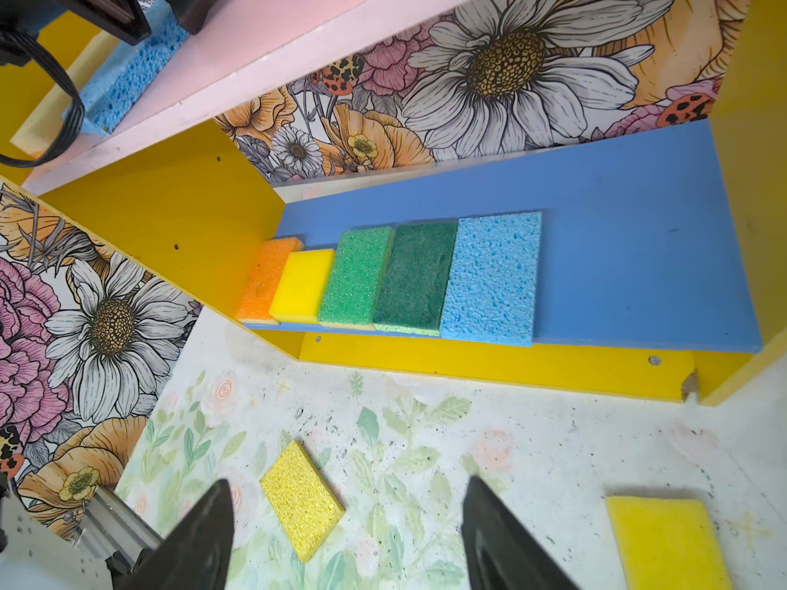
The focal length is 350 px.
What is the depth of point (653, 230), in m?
0.280
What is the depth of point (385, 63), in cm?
53.6
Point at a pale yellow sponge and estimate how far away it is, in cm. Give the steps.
Position in the image: (303, 501)
Edge pixels: (274, 464), (324, 538)
Size in pixels = sqrt((324 - 274)^2 + (538 - 464)^2) = 89 px
Real size: about 11.7 cm
Distance = focal length * real size / size in pixels = 350 * 11.7 / 89 = 46.0 cm
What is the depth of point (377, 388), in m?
0.500
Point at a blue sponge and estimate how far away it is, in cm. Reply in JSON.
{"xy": [488, 312], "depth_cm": 30.3}
